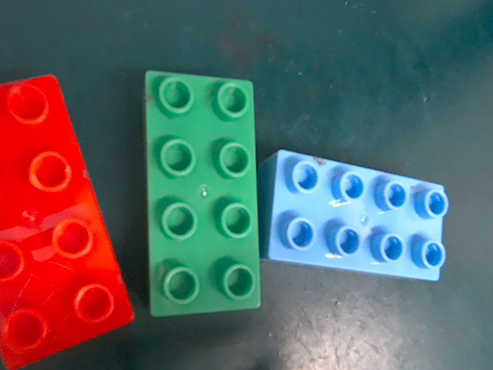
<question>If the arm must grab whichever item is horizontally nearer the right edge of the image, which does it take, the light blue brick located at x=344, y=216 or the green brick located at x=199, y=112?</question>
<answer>the light blue brick</answer>
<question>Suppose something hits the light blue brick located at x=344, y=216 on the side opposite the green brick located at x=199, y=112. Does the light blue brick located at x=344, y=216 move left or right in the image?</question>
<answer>left</answer>
